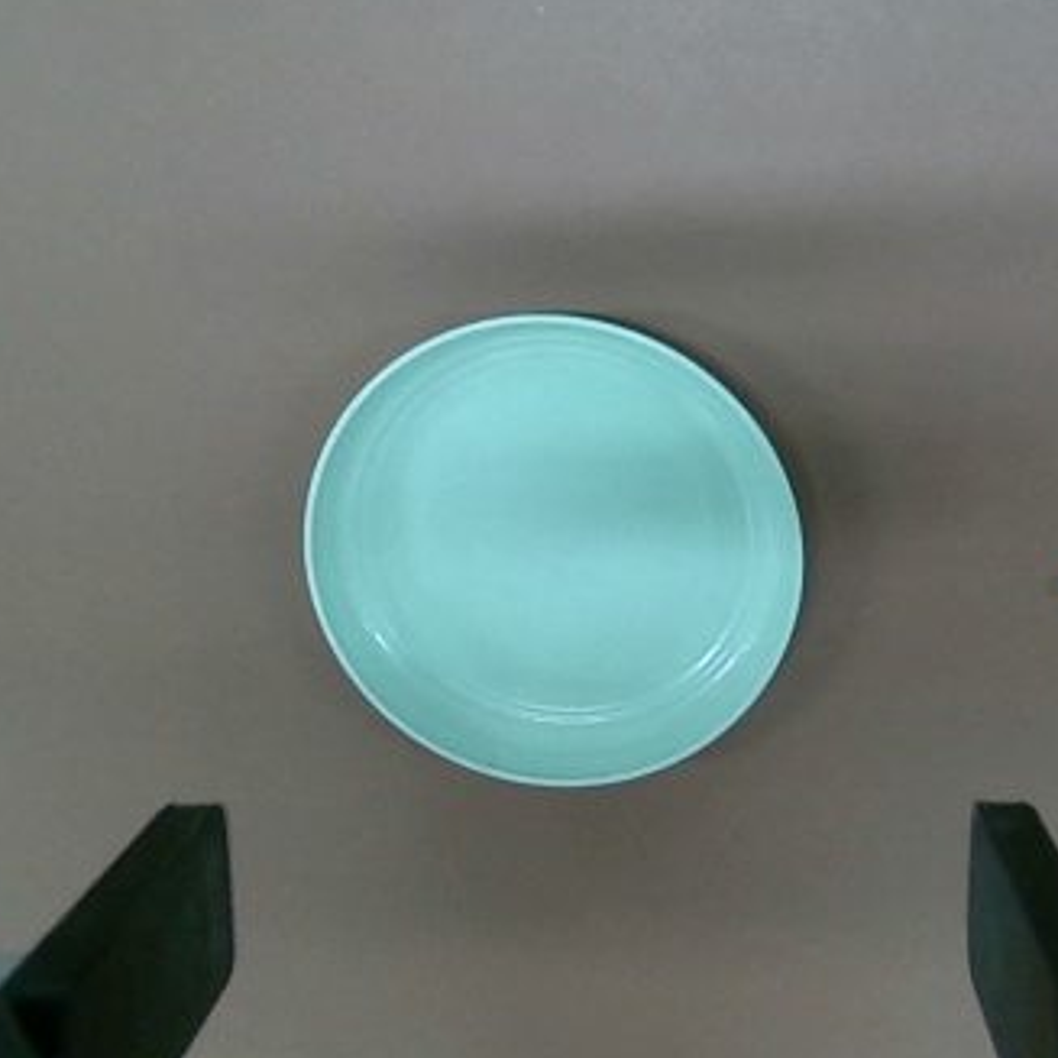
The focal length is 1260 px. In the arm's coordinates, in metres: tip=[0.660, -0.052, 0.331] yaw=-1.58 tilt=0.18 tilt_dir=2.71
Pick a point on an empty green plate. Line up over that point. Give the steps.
Empty green plate: at (554, 551)
Going straight down, the gripper lands at: (720, 294)
Gap right in the image ≈ -0.070 m
Gap up in the image ≈ -0.105 m
Image right, in the arm's axes = (cos(yaw), sin(yaw)) = (cos(-1.58), sin(-1.58)) = (-0.009, -1.000)
Image up, in the arm's axes = (-sin(yaw), cos(yaw)) = (1.000, -0.009)
Move = gap right × image right + gap up × image up = -0.070 × (-0.009, -1.000) + (-0.105) × (1.000, -0.009) = (-0.104, 0.071) m
New position = tip + move = (0.660, -0.052) + (-0.104, 0.071) = (0.556, 0.019) m
Distance to move = √((-0.104)² + 0.071²) = 0.126 m
Lined up already (within 0.02 m)? 0.126 ≥ 0.02, so no
